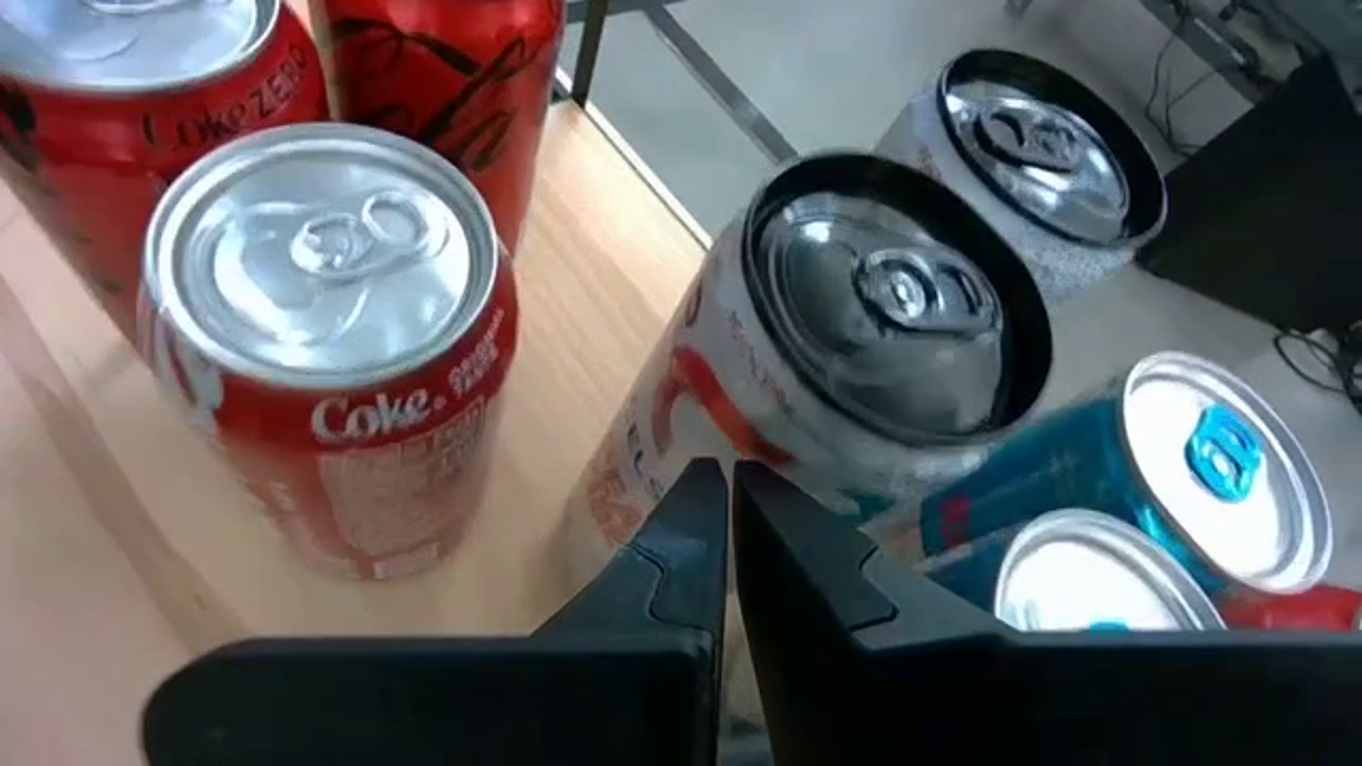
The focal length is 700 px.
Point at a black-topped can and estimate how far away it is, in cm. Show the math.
Pixel: (1009, 130)
Edges: (937, 79), (1132, 250)
Size in the image = sqrt((1132 - 937)**2 + (250 - 79)**2) = 259 px
Actual size ~ 5.1 cm
Depth = focal length * actual size / size in the image = 700 * 5.1 / 259 = 13.8 cm
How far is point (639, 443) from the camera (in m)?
0.145
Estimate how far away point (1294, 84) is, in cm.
165.1
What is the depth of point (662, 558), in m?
0.073
